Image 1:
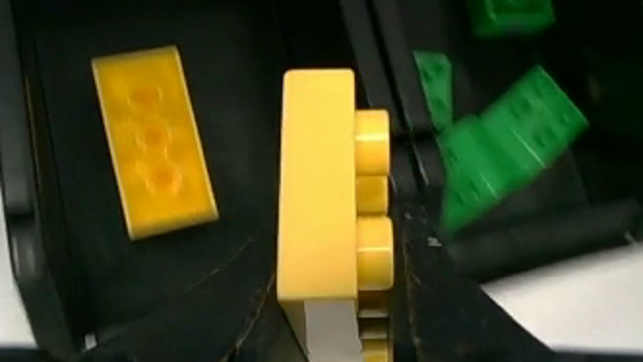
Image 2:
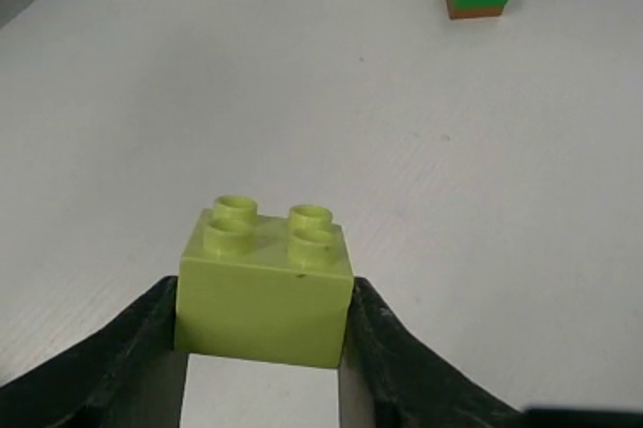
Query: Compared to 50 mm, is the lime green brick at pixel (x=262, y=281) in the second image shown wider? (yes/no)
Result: No.
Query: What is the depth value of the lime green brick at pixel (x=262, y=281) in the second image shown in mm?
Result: It's roughly 117 mm from the lens.
